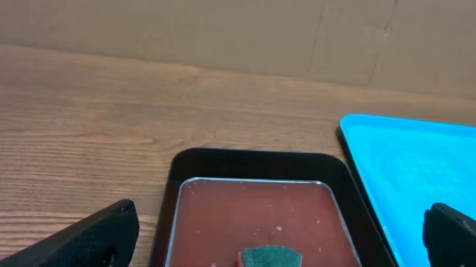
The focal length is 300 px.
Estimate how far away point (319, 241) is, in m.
0.285
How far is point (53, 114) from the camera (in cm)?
38.4
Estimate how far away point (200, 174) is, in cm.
32.2
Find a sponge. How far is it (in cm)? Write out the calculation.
Location: (270, 261)
Edge pixels: (242, 260), (301, 260)
Size in the image = 301 − 242 = 59 px
Physical size ≈ 4.7 cm
Distance = focal length × physical size / size in the image = 300 × 4.7 / 59 = 23.9 cm
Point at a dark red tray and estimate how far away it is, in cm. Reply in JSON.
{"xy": [254, 164], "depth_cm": 32.9}
